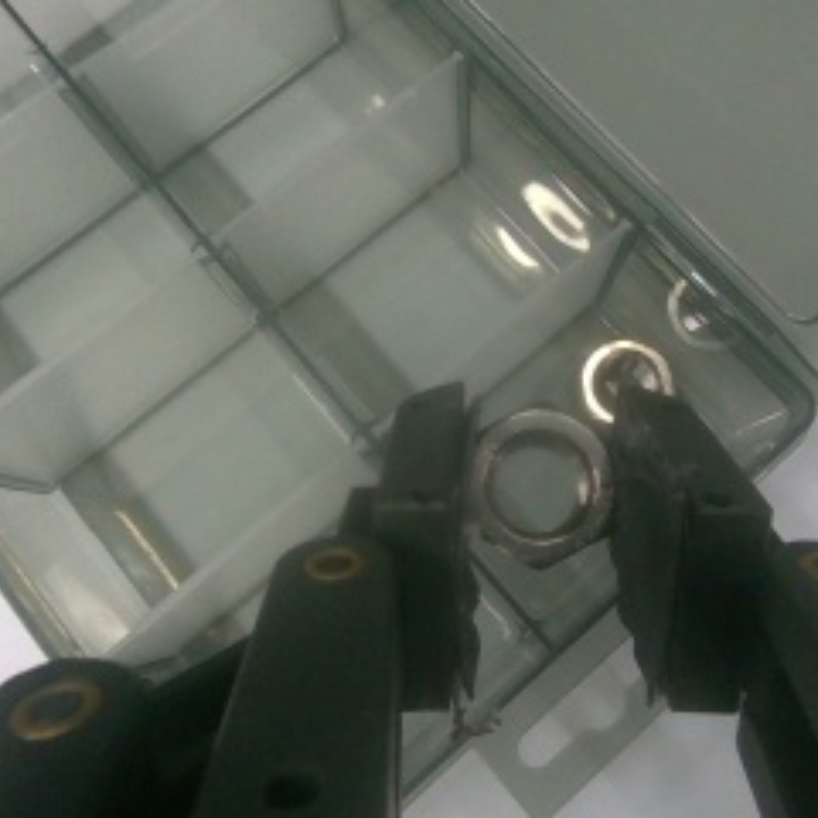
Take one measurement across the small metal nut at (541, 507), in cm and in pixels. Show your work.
Physical size ~ 2.0 cm
Edges: (541, 410), (541, 567)
Size in the image = 567 - 410 = 157 px
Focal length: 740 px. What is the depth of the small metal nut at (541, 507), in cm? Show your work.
Distance from the camera = focal length * physical size / size in the image = 740 * 2.0 / 157 = 9.4 cm
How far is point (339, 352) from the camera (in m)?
0.17
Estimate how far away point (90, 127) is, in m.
0.16
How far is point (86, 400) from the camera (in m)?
0.15
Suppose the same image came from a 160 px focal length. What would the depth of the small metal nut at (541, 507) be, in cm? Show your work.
Distance from the camera = focal length * physical size / size in the image = 160 * 2.0 / 157 = 2.0 cm
